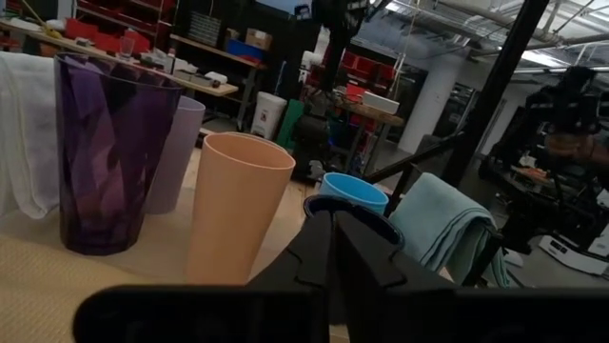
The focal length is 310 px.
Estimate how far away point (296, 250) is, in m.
0.075
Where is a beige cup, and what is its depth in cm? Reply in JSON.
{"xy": [245, 167], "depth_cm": 24.7}
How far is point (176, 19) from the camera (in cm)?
536.0
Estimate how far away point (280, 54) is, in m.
5.724
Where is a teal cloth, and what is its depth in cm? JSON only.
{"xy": [434, 214], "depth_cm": 30.7}
